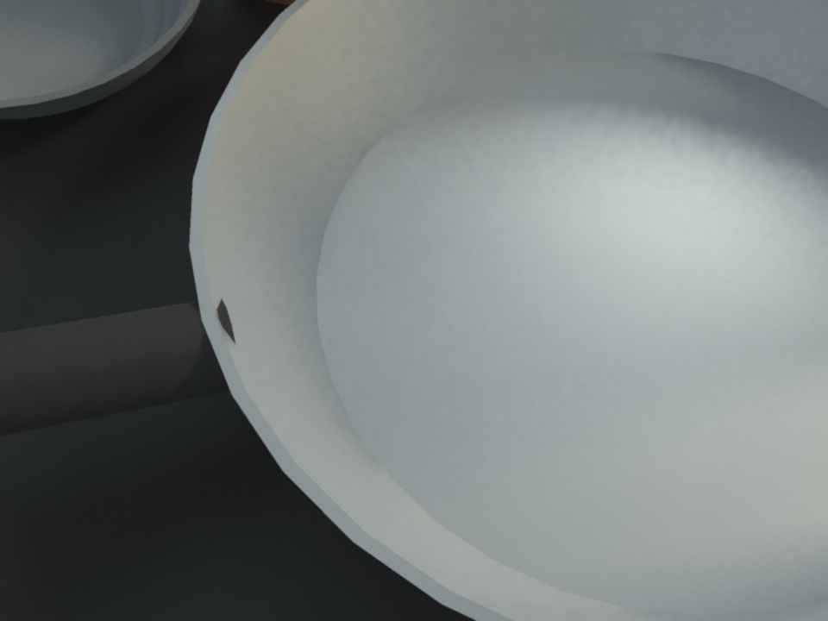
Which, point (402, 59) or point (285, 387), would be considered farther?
point (402, 59)

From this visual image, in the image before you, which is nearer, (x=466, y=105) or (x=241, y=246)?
(x=241, y=246)

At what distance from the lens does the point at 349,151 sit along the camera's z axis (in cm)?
30.1

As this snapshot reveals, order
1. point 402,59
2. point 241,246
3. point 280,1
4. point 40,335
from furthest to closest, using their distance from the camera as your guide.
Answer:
point 280,1 > point 402,59 > point 241,246 > point 40,335

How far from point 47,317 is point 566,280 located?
14.3 centimetres

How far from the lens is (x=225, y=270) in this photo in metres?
0.240

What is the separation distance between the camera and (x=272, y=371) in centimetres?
23.3

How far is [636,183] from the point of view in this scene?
301 millimetres

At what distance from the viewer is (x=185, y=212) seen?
11.77 inches

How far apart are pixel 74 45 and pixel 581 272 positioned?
0.600 feet

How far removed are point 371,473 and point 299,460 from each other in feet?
0.111

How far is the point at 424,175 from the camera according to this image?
0.302 meters

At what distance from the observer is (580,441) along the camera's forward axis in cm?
25.4

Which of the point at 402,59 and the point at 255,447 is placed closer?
the point at 255,447

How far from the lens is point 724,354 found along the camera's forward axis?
0.268m

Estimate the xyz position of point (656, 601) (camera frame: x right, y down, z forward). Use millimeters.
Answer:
(55, 66, 231)

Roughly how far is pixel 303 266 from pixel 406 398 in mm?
48

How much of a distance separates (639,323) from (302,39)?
0.122 m

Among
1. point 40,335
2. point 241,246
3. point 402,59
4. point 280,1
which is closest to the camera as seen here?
point 40,335

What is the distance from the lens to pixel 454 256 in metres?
0.285

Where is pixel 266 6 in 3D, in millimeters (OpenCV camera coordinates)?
(-51, -105, 350)

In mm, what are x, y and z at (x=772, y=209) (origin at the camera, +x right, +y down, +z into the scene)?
(105, -30, 296)

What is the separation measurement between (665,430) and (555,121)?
0.357 ft
